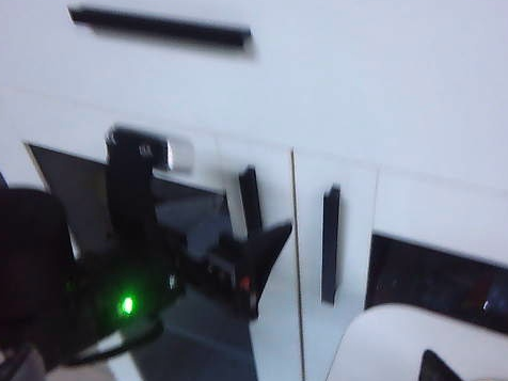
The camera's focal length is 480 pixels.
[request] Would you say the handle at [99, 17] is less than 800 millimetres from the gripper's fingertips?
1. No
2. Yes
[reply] 2.
